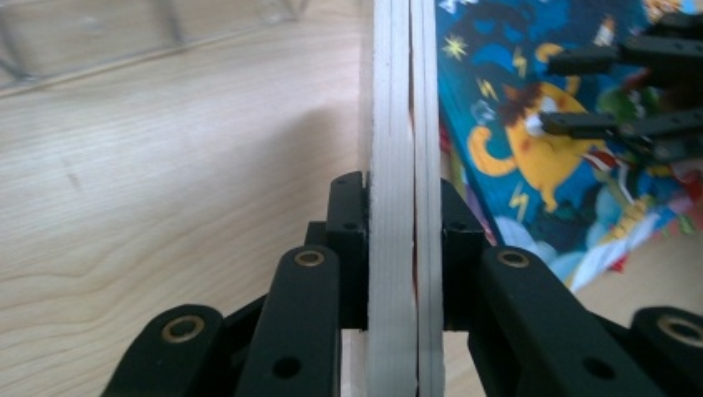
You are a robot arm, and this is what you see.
Point (191,80) lies at a distance from the white board pages located at (398,205) of about 7.4 inches.
distance from point (78,276) to point (429,186) is roughly 8.1 inches
In camera coordinates, point (680,166) has a depth of 11.7 inches.
Relative to the camera, point (191,80) sits at a depth of 8.6 inches.
The z-distance from the camera to the white board pages located at (398,205) is 3.2 inches.
Comparing point (132,158) and point (429,186), the smaller distance from the camera belongs to point (429,186).
The estimated depth of point (499,82) from the camera is 9.8 inches.
The range from the camera to point (78,276) is 7.7 inches.
